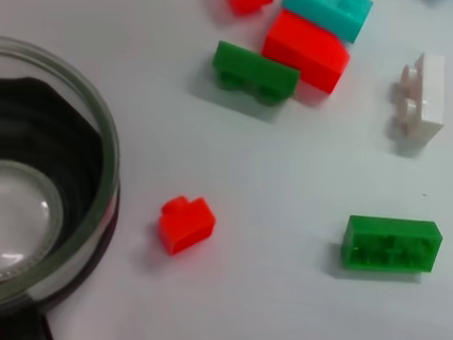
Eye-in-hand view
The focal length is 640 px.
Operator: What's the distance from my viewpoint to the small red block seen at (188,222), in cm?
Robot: I'd say 20 cm.
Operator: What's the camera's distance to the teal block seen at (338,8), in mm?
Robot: The camera is 242 mm from the teal block seen at (338,8).
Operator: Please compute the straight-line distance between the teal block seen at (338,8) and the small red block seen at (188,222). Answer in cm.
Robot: Roughly 10 cm.
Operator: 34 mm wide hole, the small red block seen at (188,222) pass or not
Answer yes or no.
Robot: yes
